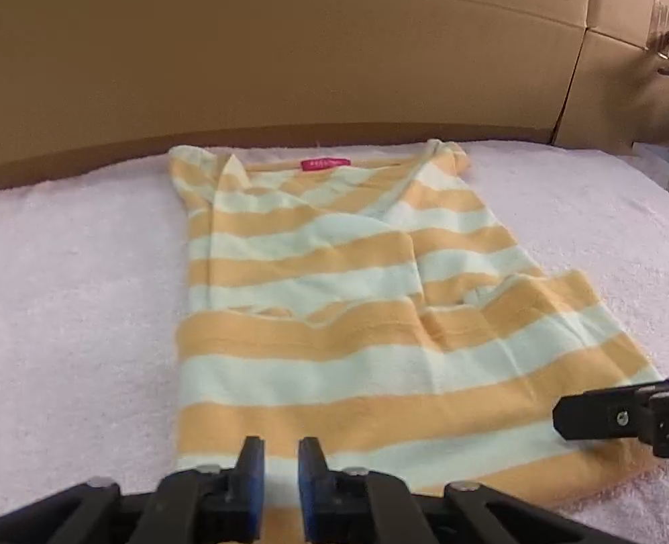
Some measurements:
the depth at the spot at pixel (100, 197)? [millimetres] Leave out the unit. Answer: 367
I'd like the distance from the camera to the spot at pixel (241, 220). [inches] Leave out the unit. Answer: 12.5
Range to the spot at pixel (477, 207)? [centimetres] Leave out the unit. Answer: 35.4
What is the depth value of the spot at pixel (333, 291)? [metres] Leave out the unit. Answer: 0.262
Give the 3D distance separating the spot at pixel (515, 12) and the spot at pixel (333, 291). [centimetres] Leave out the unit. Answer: 37.7
